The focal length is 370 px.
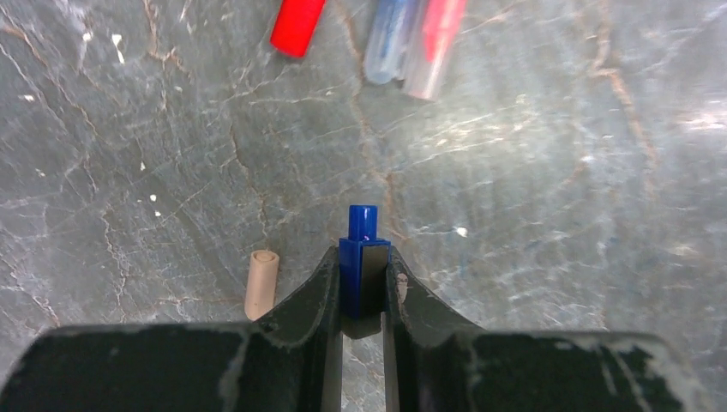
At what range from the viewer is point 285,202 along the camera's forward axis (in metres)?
0.156

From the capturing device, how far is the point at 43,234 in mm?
161

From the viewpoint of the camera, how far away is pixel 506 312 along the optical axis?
17.9 centimetres

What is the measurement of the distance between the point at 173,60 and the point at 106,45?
2.4 centimetres

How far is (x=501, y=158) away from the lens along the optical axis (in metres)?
0.150

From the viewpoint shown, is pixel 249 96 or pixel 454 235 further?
pixel 454 235

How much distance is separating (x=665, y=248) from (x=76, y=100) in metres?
0.254

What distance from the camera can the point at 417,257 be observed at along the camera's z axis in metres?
0.167

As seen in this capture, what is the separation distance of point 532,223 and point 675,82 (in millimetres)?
73

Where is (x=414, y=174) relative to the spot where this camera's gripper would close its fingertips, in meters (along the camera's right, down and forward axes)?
(0.020, -0.032, 0.003)

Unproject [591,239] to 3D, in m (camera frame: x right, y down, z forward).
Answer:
(0.099, 0.015, 0.164)

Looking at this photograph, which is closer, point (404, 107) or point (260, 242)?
point (404, 107)

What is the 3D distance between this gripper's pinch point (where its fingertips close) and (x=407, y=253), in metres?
0.025

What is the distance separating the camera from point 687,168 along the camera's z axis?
0.498 ft

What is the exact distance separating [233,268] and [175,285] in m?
0.030

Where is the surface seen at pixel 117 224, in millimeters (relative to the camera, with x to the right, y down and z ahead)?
(-109, 7, 159)

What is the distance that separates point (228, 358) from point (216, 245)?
0.466 ft

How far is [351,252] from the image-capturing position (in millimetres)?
109

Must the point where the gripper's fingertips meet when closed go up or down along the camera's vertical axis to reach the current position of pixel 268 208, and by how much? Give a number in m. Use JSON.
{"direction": "up", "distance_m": 0.018}

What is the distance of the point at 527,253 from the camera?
6.56 inches

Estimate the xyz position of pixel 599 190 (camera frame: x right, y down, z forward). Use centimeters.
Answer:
(9.7, -0.7, 15.5)

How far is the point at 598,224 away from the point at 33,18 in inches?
9.16

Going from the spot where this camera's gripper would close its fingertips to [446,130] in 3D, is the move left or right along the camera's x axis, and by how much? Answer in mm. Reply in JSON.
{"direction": "right", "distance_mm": 32}

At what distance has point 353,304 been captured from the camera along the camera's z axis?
0.108 meters
